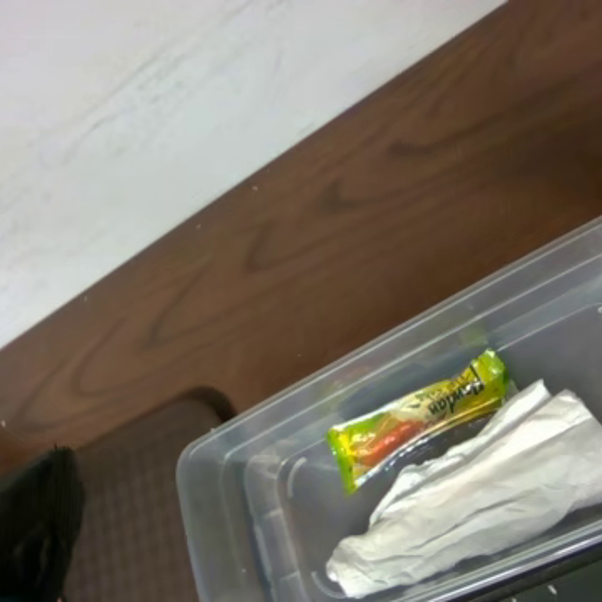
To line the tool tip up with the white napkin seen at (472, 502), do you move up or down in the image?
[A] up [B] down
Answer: [B]
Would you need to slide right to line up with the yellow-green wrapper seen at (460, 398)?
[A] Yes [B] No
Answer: [A]
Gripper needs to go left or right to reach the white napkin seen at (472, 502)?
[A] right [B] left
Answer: [A]
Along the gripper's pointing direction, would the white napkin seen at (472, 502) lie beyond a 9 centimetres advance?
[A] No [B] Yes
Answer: [B]
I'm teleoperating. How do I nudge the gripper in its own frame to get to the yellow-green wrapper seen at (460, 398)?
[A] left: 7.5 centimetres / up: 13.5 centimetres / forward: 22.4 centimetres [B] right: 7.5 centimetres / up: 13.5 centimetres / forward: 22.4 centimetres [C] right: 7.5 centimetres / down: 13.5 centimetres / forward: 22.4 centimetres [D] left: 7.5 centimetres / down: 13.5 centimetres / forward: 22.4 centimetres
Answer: [C]
